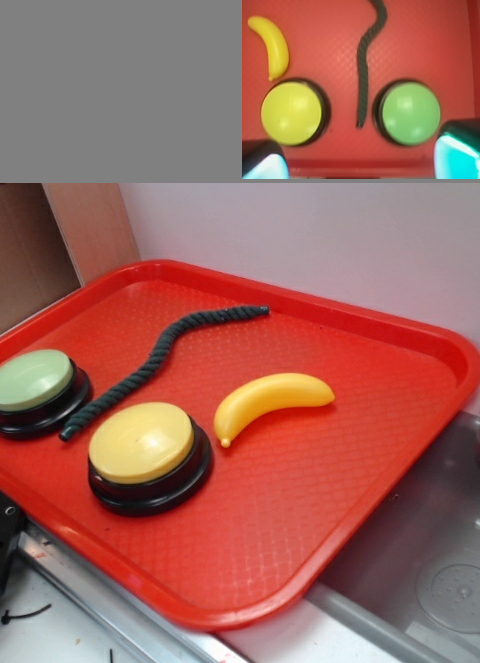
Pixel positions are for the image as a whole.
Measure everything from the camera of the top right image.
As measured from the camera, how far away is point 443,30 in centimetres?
28.5

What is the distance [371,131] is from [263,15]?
0.215 meters

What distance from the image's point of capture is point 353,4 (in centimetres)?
28.1

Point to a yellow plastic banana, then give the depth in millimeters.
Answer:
[274, 46], 253 millimeters

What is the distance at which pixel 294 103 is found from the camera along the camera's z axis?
236mm

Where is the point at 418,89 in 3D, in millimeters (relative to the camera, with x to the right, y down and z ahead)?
(69, 0, 244)

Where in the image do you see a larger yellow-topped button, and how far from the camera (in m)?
(291, 113), 0.235 m

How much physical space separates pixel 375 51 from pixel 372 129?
0.343 feet

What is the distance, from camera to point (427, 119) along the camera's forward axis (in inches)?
9.59

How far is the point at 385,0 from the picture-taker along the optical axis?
283mm

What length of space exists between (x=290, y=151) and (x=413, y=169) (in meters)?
0.159

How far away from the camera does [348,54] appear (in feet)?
0.903

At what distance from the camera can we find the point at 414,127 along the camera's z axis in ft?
0.794

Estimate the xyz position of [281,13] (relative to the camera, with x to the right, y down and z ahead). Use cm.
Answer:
(-10.9, -10.4, 27.4)

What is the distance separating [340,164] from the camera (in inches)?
10.35

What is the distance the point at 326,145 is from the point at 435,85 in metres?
0.168

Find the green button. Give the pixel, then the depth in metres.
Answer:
[411,113], 0.242 metres
